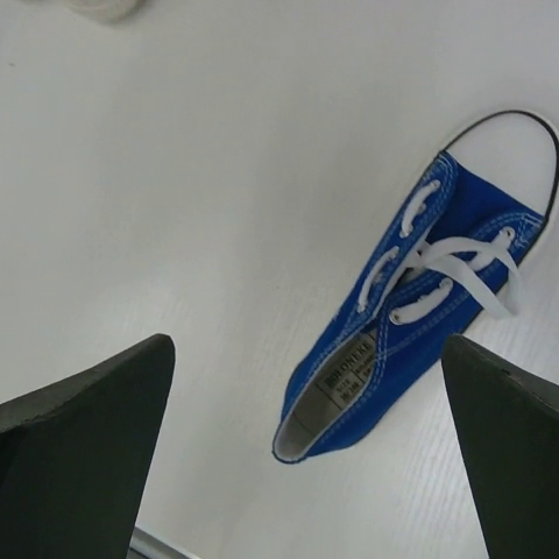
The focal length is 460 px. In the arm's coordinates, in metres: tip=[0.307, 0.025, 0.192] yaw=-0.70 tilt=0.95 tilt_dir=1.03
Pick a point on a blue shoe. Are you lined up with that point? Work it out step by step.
Blue shoe: pixel (459, 238)
Going straight down, the gripper lands at: (349, 331)
Error right in the image ≈ 0.060 m
Error up in the image ≈ 0.052 m
Image right, in the arm's axes = (cos(yaw), sin(yaw)) = (cos(-0.70), sin(-0.70)) = (0.765, -0.644)
Image up, in the arm's axes = (-sin(yaw), cos(yaw)) = (0.644, 0.765)
Move = error right × image right + error up × image up = 0.060 × (0.765, -0.644) + 0.052 × (0.644, 0.765) = (0.079, 0.001) m
New position = tip + move = (0.307, 0.025) + (0.079, 0.001) = (0.386, 0.026) m
Length of the move = √(0.079² + 0.001²) = 0.079 m
Lined up (within 0.02 m)? 0.079 ≥ 0.02, so no
